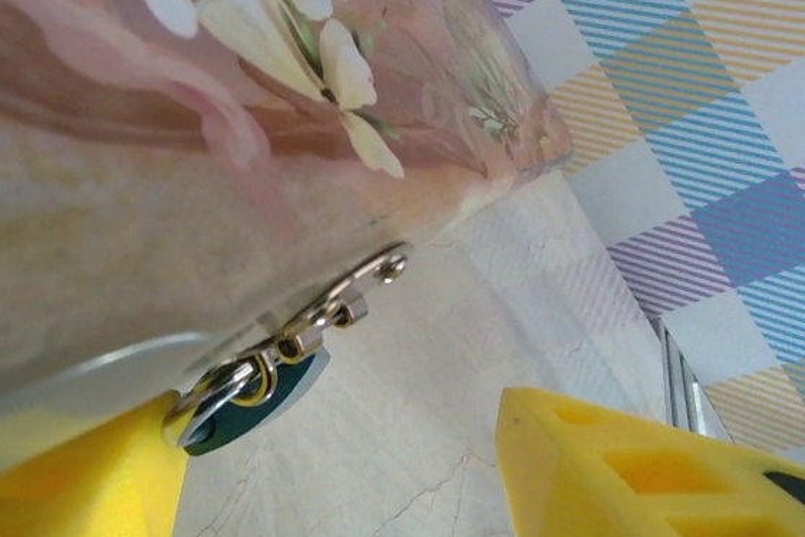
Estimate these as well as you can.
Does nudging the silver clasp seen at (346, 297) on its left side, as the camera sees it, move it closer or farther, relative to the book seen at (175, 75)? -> farther
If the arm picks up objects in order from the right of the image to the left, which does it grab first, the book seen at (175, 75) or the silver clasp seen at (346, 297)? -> the silver clasp
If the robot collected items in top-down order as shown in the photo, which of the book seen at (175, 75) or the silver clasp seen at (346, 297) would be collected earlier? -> the book
